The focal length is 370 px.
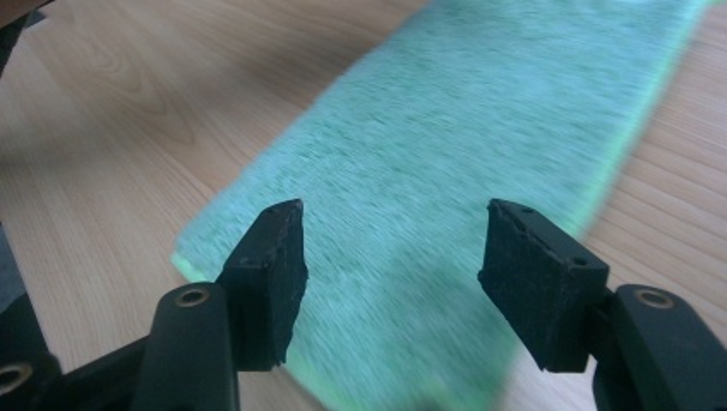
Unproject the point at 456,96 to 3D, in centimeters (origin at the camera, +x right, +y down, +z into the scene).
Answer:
(4.9, -5.6, 19.2)

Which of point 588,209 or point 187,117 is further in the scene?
point 187,117

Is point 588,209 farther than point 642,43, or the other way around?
point 642,43

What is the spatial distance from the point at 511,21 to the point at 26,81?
1.123 feet

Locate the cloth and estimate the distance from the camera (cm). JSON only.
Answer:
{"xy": [480, 161], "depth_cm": 16.6}

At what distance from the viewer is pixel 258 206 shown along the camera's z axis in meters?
0.171

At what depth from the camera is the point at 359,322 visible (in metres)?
0.134

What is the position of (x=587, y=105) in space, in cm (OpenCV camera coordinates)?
(10.6, -4.7, 17.5)

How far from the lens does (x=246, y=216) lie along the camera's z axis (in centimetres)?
17.0

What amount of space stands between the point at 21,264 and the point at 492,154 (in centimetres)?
22.5

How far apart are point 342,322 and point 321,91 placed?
0.133 m

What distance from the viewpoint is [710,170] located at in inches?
5.75

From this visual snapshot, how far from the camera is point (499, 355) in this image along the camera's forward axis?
121mm

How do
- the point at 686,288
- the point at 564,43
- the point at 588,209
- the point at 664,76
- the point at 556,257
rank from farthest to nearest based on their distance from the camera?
the point at 564,43, the point at 664,76, the point at 588,209, the point at 686,288, the point at 556,257

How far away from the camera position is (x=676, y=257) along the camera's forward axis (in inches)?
5.10

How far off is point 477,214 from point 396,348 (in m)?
0.062

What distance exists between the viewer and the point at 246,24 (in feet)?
0.887

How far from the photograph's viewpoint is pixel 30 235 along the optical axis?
0.185 m
